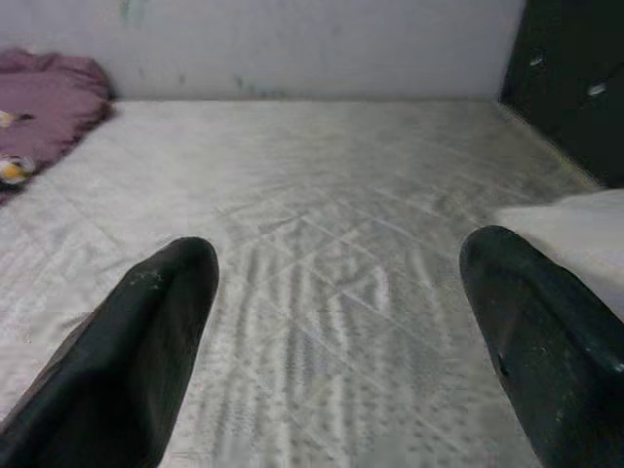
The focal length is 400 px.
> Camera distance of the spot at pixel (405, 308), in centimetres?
57.0 cm
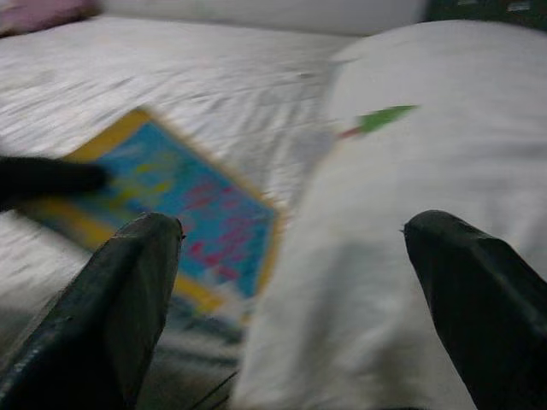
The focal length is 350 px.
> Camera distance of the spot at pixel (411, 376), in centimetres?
17.9 cm
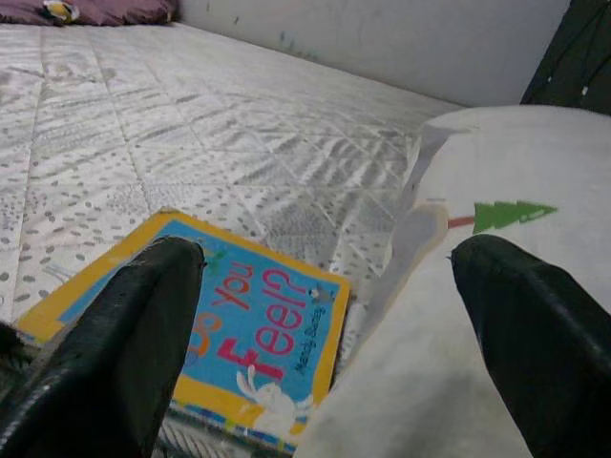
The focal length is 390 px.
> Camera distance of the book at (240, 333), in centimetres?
27.3 cm
